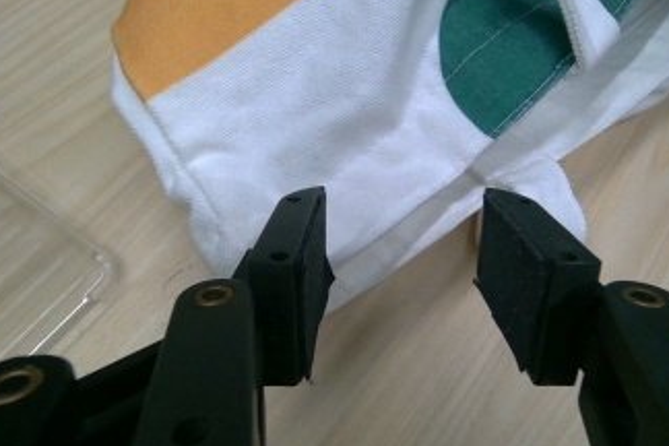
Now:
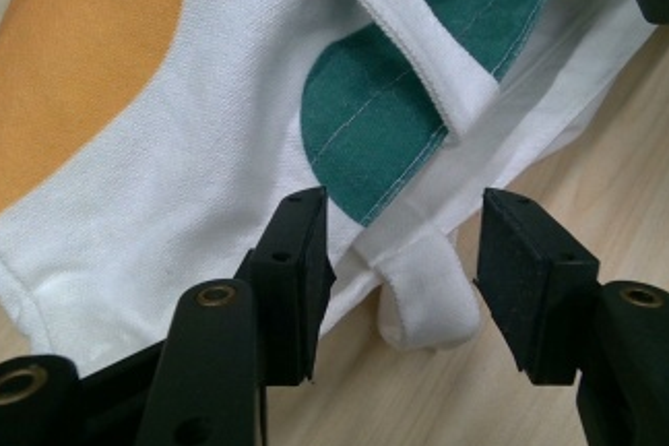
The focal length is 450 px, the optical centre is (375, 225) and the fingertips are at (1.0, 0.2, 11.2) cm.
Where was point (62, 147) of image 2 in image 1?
[227, 35]
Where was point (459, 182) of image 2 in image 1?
[562, 120]
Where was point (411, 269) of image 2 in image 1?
[528, 183]
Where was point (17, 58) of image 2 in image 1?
out of view
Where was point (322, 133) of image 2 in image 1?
[458, 53]
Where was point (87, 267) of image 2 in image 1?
[236, 149]
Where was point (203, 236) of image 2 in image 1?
[350, 129]
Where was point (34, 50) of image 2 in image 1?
out of view
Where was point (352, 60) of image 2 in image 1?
out of view
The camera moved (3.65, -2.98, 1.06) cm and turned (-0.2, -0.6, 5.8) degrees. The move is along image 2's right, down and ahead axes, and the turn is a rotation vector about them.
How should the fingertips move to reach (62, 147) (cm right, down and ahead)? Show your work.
Match in image 1: (227, 35)
Lens distortion: small
Without the rotation = (227, 35) rotated by (0.2, 0.6, -5.8) degrees = (214, 50)
Shift in x = 214 - 62 = 152 px
Pixels from centre = 214 - 375 = -161 px
Depth = (focal length × move right - pixels from centre × move ahead) / shift = (450 × 3.65 - (-161) × 1.06) / 152 = (1642.5 - (-170.66)) / 152 = 1813.16 / 152 = 11.9 cm
Right of the camera = (x - centre x) × depth / focal length = (62 - 375) × 11.9 / 450 = -8.3 cm
Down from the camera = (y - centre y) × depth / focal length = (147 - 225) × 11.9 / 450 = -2.1 cm
From the fingertips = (right, down, depth) - fingertips = (-8.3, -2.1, 11.9) - (1.0, 0.2, 11.2) = (-9.3, -2.3, 0.7) cm
Between the fingers? no
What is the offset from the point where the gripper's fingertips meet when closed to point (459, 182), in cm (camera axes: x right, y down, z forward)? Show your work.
Match in image 1: (562, 120)
Lens distortion: small
Without the rotation = (562, 120) rotated by (0.2, 0.6, -5.8) degrees = (556, 99)
Shift in x = 556 - 459 = 97 px
Pixels from centre = 556 - 375 = 181 px
Depth = (focal length × move right - pixels from centre × move ahead) / shift = (450 × 3.65 - 181 × 1.06) / 97 = (1642.5 - 191.86) / 97 = 1450.64 / 97 = 15.0 cm
Right of the camera = (x - centre x) × depth / focal length = (459 - 375) × 15.0 / 450 = 2.8 cm
Down from the camera = (y - centre y) × depth / focal length = (182 - 225) × 15.0 / 450 = -1.4 cm
From the fingertips = (right, down, depth) - fingertips = (2.8, -1.4, 15.0) - (1.0, 0.2, 11.2) = (1.8, -1.6, 3.8) cm
Between the fingers? no
